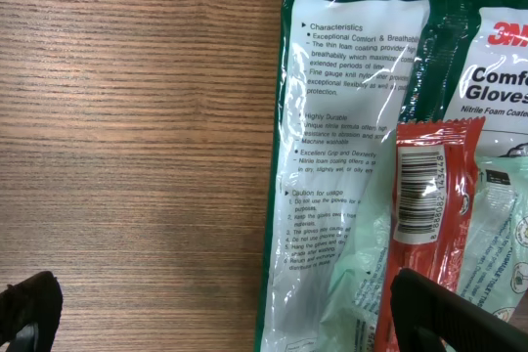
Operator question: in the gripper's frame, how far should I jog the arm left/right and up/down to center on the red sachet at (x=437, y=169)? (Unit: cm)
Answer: 6.6 to the right, 3.2 up
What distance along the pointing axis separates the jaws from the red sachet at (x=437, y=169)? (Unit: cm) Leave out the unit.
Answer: 1.7
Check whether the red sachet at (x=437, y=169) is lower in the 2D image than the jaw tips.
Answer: no
